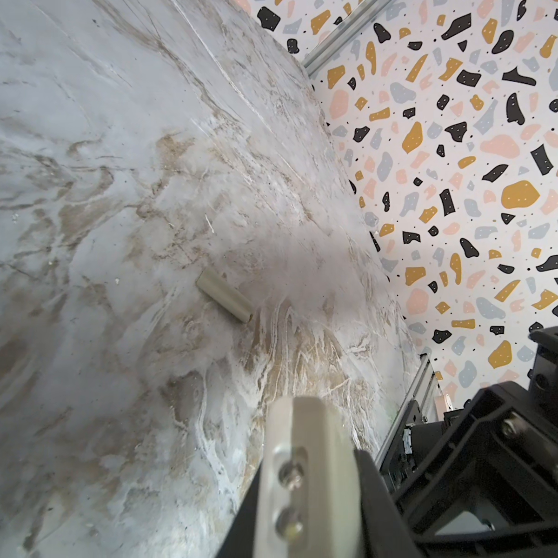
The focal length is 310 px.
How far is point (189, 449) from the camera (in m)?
0.213
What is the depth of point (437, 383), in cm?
75.7
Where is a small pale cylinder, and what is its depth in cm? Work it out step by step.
Pixel: (211, 283)
Opposite edges: (200, 274), (252, 316)
Size in the image = √((252 − 200)² + (316 − 274)²) = 67 px
Physical size ≈ 5.7 cm
Depth = focal length × physical size ÷ size in the image = 310 × 5.7 ÷ 67 = 26.4 cm
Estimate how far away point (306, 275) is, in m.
0.419
